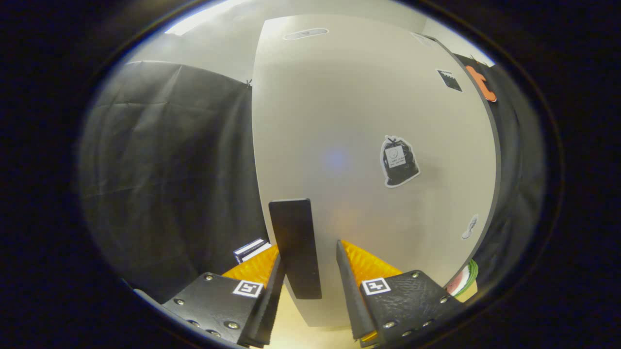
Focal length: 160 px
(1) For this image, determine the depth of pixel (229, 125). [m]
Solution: 0.682 meters.
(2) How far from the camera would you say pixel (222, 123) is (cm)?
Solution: 64.4 centimeters.
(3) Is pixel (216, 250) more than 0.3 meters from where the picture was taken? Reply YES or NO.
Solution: YES.
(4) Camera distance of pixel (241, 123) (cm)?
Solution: 75.5 centimeters.
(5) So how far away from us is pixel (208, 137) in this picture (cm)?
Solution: 57.8 centimeters.
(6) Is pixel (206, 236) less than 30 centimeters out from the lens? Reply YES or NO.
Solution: NO.
